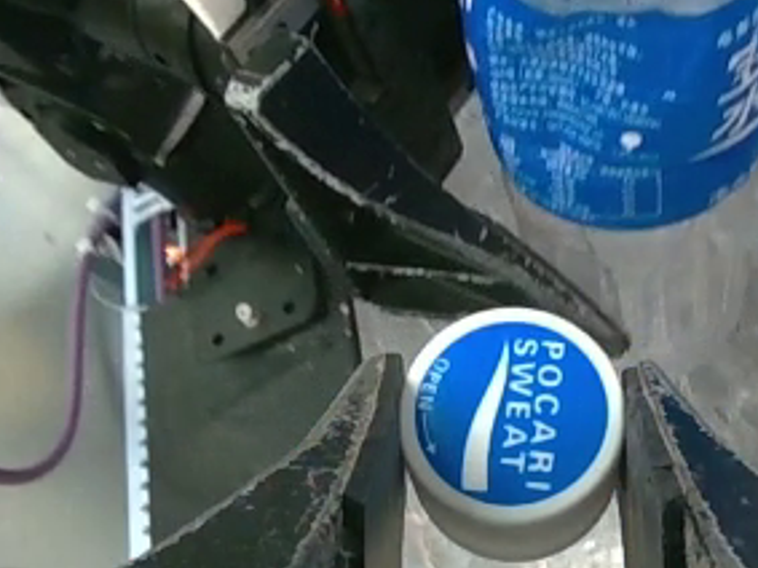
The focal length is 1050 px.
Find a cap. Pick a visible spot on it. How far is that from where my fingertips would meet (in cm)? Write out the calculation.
Where the fingertips would meet: pixel (516, 385), depth ≈ 14.9 cm
Cap: pixel (512, 413), depth ≈ 12.6 cm
Forward = object depth - fingertip depth = 12.6 - 14.9 = -2.3 cm
Right of the fingertips ≈ 0.0 cm
Down from the fingertips ≈ 0.1 cm
Total distance = √(forward² + right² + down²) = √((-2.3)² + 0.0² + 0.1²) = 2.3 cm
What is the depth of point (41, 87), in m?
0.392
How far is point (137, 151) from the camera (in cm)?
43.4
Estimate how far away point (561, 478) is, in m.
0.101
